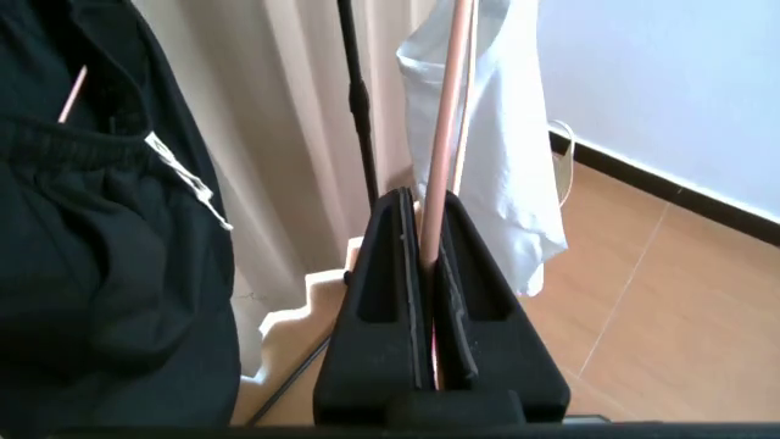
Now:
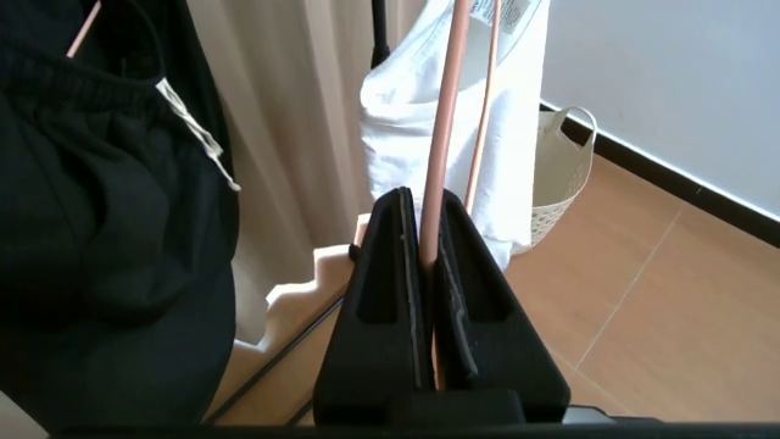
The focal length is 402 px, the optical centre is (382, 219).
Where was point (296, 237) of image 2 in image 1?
[291, 268]
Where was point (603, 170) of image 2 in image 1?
[586, 177]
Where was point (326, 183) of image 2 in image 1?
[316, 213]
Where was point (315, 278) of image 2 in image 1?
[308, 304]
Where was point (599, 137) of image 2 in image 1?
[577, 146]
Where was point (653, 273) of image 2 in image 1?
[644, 275]
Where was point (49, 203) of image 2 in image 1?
[53, 262]
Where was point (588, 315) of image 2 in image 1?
[585, 322]
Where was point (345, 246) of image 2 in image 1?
[338, 272]
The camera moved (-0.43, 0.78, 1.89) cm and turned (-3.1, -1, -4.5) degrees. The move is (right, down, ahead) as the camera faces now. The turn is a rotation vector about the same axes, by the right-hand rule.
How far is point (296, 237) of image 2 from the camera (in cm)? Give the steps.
Match in image 1: (291, 268)
Lens distortion: small
With the camera's turn undone = (291, 268) rotated by (3.1, 1, 4.5) degrees = (296, 239)
Parallax in y = 239 - 237 = 2 px, too small to triangulate
Estimated depth ≈ 113.1 cm
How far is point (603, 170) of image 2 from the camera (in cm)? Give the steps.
Match in image 1: (586, 177)
Lens distortion: small
With the camera's turn undone = (586, 177) rotated by (3.1, 1, 4.5) degrees = (600, 171)
Parallax in x = 600 - 603 = -3 px, too small to triangulate
Estimated depth ≈ 163.4 cm
